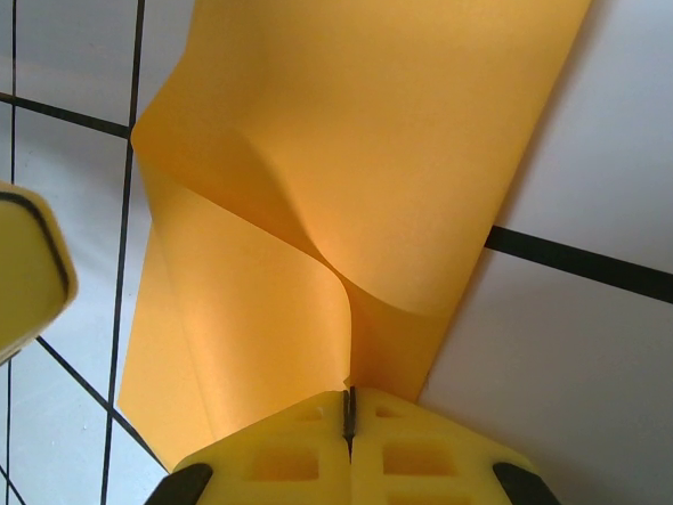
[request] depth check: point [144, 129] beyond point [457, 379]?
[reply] Yes
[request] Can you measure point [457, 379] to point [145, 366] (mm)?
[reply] 109
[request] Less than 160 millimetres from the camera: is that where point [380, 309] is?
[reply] Yes
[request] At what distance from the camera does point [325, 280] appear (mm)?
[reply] 97
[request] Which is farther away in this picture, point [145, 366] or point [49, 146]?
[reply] point [49, 146]
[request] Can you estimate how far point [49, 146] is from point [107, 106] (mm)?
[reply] 49
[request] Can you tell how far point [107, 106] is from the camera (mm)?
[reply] 149
